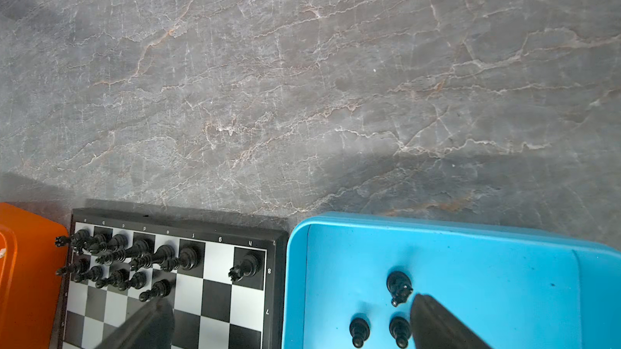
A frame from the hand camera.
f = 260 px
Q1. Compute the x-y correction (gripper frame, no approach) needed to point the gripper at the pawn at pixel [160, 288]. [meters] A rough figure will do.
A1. Left 0.12 meters and down 0.13 meters

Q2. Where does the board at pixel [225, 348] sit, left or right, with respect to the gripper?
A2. Left

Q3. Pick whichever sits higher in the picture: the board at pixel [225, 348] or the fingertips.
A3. The fingertips

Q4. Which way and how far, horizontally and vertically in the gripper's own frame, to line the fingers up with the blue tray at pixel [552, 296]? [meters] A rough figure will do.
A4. Right 0.17 meters and down 0.06 meters

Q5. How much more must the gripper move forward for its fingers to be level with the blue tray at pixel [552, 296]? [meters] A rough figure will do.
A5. Roughly 0.05 meters

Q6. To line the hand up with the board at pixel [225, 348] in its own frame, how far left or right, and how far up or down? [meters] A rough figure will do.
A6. Left 0.06 meters and down 0.16 meters

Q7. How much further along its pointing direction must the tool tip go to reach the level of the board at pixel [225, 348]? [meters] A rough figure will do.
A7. Roughly 0.08 meters

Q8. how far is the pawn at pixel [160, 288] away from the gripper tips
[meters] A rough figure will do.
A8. Roughly 0.22 meters

